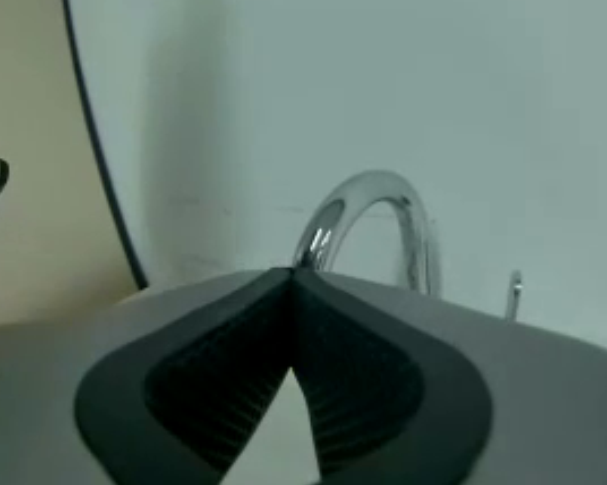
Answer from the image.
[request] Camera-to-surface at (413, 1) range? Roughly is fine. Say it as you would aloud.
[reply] Two hundred fifty-five millimetres
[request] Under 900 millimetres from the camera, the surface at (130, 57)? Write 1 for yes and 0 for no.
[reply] 1
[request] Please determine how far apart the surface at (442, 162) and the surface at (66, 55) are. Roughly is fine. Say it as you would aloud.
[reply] Nine hundred sixty-four millimetres
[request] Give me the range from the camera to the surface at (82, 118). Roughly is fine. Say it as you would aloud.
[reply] Seven hundred seventy-five millimetres
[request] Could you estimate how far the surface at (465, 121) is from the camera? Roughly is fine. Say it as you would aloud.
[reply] Two hundred eighty-seven millimetres
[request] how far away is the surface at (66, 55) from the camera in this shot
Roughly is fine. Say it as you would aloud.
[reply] Seven hundred eighteen millimetres
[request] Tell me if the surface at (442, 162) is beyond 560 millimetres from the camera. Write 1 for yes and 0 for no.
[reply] 0
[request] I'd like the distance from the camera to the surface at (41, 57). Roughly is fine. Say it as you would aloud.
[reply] Six hundred seventy-two millimetres
